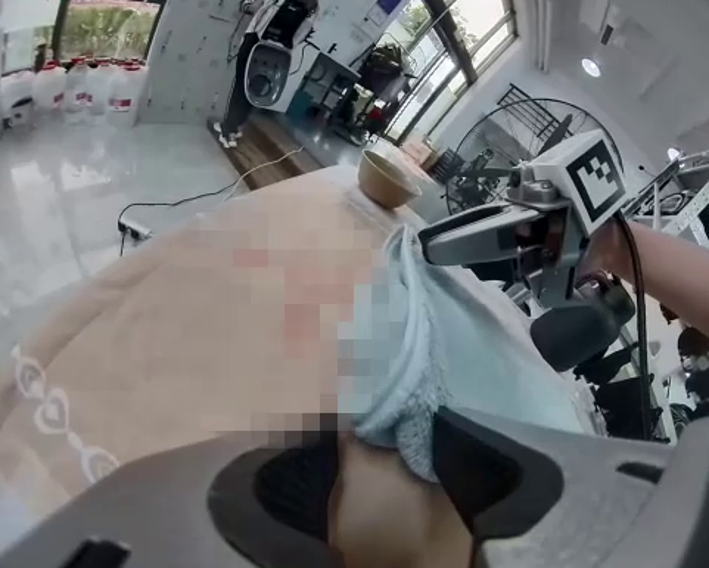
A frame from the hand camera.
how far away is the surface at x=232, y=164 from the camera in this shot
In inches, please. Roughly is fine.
60

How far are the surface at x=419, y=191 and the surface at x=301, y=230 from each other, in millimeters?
254

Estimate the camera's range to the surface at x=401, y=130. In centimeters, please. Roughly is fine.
433

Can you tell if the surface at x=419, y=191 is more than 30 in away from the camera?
no

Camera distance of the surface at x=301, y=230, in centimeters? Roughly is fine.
19

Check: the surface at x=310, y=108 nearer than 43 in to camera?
no

